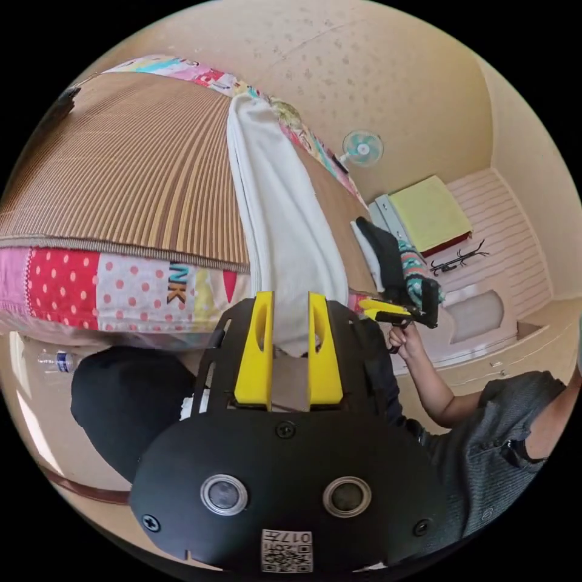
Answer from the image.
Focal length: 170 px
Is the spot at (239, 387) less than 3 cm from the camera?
nope
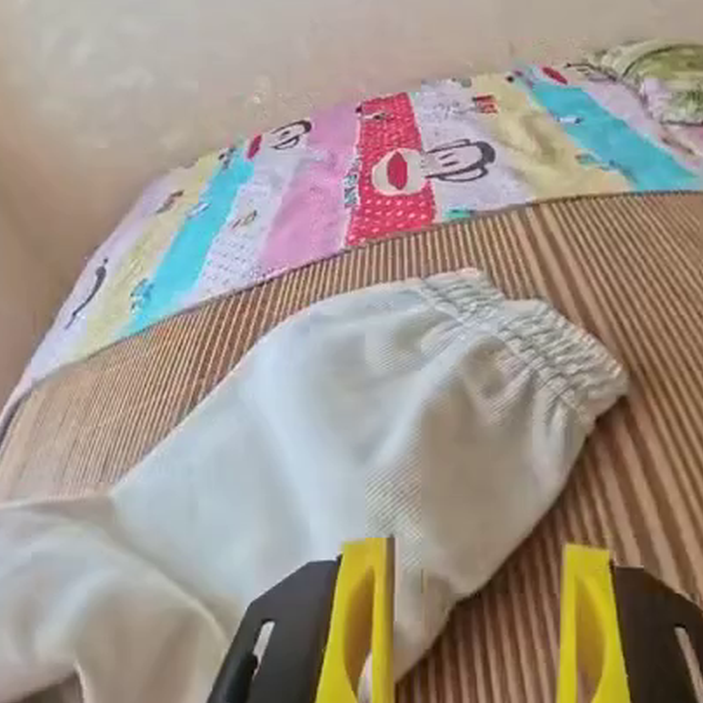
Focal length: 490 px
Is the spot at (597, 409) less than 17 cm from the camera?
nope
